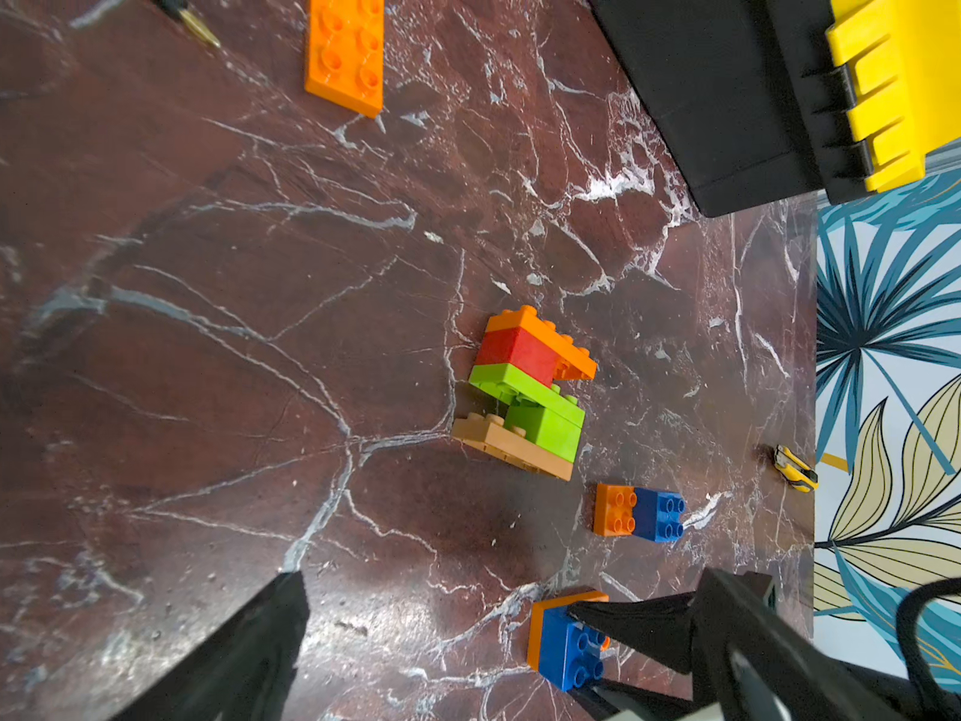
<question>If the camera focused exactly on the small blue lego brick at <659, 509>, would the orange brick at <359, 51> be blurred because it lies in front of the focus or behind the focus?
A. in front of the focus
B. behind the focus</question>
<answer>A</answer>
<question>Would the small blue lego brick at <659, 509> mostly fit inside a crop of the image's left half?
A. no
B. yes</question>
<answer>A</answer>
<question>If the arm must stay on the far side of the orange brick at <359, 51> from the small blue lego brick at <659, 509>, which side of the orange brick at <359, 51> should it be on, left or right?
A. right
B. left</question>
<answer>B</answer>
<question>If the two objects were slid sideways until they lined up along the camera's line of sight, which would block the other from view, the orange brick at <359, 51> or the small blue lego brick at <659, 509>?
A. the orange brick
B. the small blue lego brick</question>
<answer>A</answer>
